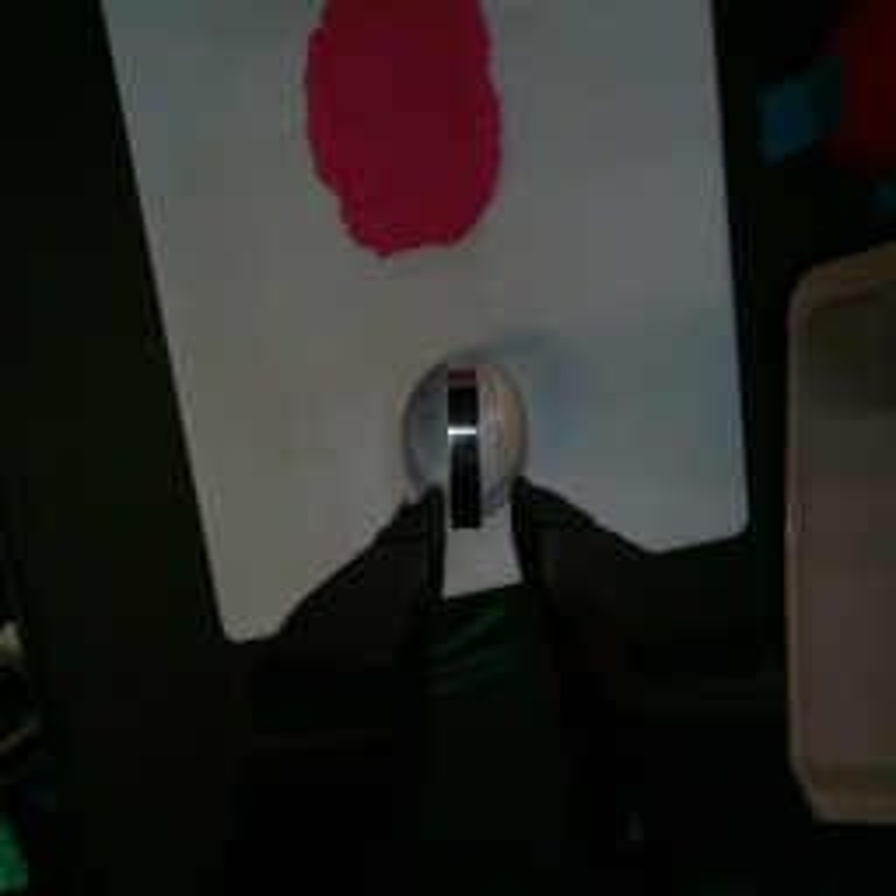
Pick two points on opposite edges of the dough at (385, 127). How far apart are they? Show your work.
Real span: about 8.7 cm
Edges: (306, 127), (498, 127)
Apparent span = 498 - 306 = 192 px
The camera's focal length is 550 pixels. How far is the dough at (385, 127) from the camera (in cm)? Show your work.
Distance = focal length * real span / apparent span = 550 * 8.7 / 192 = 24.9 cm
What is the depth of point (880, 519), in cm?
26.1
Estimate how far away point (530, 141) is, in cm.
24.8
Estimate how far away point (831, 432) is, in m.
0.26
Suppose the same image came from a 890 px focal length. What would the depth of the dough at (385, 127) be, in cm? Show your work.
Distance = focal length * real span / apparent span = 890 * 8.7 / 192 = 40.3 cm
